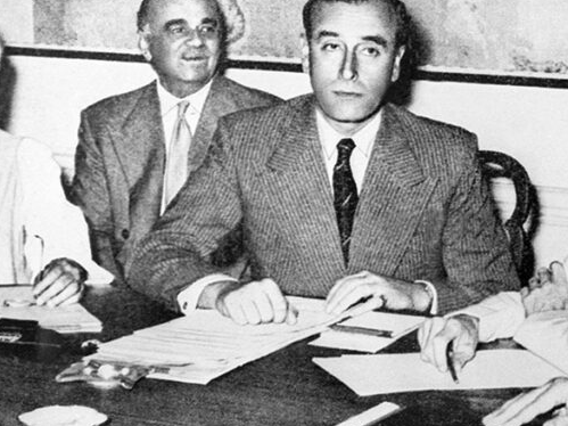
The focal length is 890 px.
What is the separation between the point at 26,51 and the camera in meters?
2.65

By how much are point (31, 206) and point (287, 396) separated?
1298 mm

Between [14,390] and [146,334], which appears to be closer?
[14,390]

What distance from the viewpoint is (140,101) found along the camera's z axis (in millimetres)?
2575

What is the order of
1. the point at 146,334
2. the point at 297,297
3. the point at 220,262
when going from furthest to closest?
the point at 220,262 > the point at 297,297 > the point at 146,334

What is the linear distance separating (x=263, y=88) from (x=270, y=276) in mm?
723

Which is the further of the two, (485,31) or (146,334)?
(485,31)

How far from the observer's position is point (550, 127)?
2270 mm

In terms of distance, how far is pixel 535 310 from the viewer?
1.60 m

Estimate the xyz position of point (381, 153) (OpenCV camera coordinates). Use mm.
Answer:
(220, -134, 2004)

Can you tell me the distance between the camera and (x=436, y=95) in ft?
7.90

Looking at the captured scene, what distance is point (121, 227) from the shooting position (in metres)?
2.53

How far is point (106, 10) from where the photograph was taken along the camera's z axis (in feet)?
8.57

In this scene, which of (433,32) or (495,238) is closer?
(495,238)

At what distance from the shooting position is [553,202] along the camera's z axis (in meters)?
2.24

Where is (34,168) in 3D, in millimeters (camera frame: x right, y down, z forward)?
(-631, -114, 2272)

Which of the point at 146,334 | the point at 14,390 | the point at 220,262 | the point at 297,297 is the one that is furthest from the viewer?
the point at 220,262

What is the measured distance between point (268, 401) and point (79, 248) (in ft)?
3.80

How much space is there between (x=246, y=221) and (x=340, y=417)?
100 cm

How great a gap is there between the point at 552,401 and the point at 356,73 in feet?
3.68

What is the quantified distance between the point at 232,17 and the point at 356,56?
671mm

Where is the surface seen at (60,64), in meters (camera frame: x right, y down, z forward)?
(-0.66, -0.44, 2.64)

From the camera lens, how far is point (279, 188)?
6.52 feet
